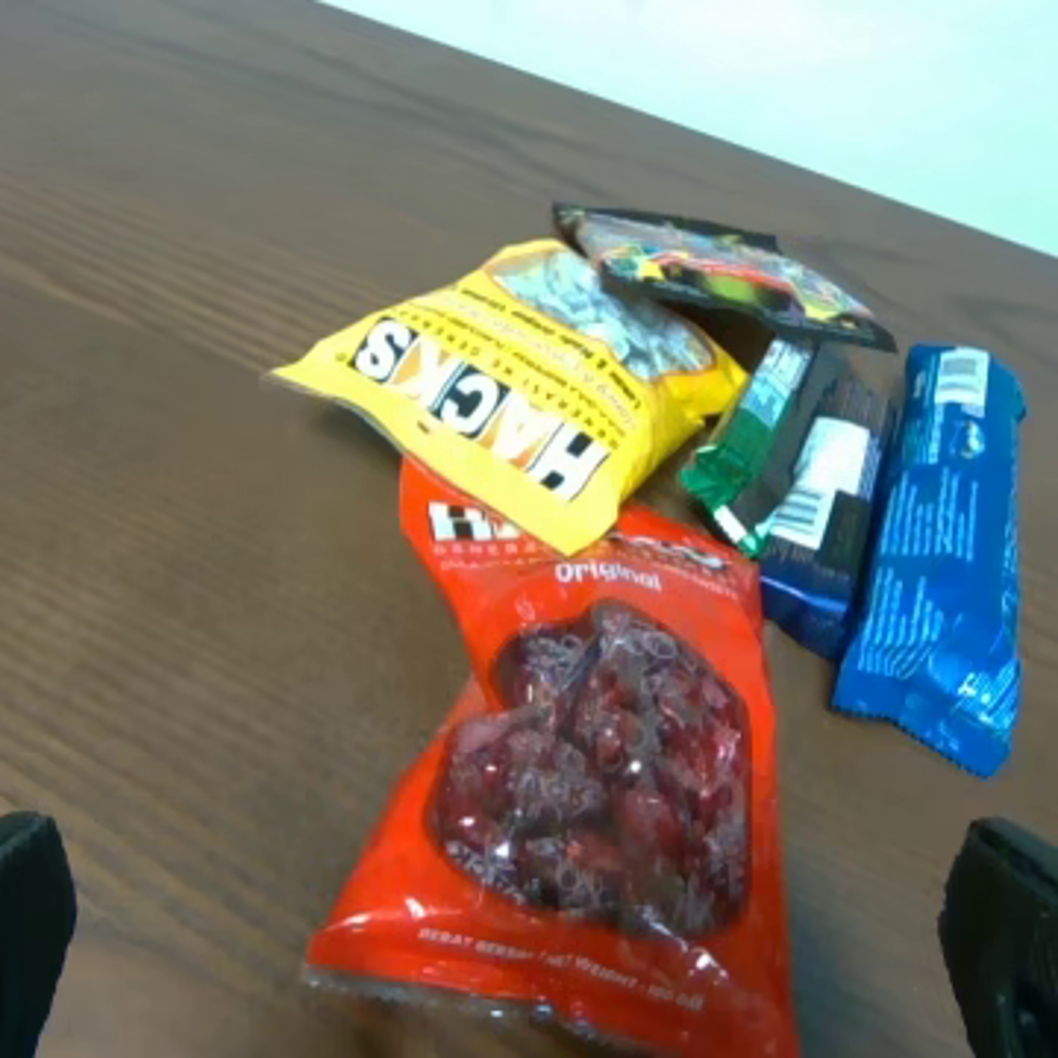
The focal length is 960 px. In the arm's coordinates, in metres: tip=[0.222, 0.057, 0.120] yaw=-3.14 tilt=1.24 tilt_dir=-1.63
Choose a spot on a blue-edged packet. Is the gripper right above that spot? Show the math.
Blue-edged packet: at (936, 665)
Going straight down, the gripper lands: below the image
Gap right in the image ≈ 0.148 m
Gap up in the image ≈ 0.123 m
Image right, in the arm's axes = (cos(yaw), sin(yaw)) = (cos(-3.14), sin(-3.14)) = (-1.000, -0.002)
Image up, in the arm's axes = (-sin(yaw), cos(yaw)) = (0.002, -1.000)
Move = gap right × image right + gap up × image up = 0.148 × (-1.000, -0.002) + 0.123 × (0.002, -1.000) = (-0.148, -0.123) m
New position = tip + move = (0.222, 0.057) + (-0.148, -0.123) = (0.074, -0.066) m
Distance to move = √((-0.148)² + (-0.123)²) = 0.192 m
Lined up (within 0.02 m)? 0.192 ≥ 0.02, so no
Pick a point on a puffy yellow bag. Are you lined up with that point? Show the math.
Puffy yellow bag: at (536, 383)
Going straight down, the gripper lands: below the image
Gap right in the image ≈ 0.025 m
Gap up in the image ≈ 0.191 m
Image right, in the arm's axes = (cos(yaw), sin(yaw)) = (cos(-3.14), sin(-3.14)) = (-1.000, -0.002)
Image up, in the arm's axes = (-sin(yaw), cos(yaw)) = (0.002, -1.000)
Move = gap right × image right + gap up × image up = 0.025 × (-1.000, -0.002) + 0.191 × (0.002, -1.000) = (-0.025, -0.191) m
New position = tip + move = (0.222, 0.057) + (-0.025, -0.191) = (0.197, -0.134) m
Distance to move = √((-0.025)² + (-0.191)²) = 0.193 m
Lined up (within 0.02 m)? 0.193 ≥ 0.02, so no
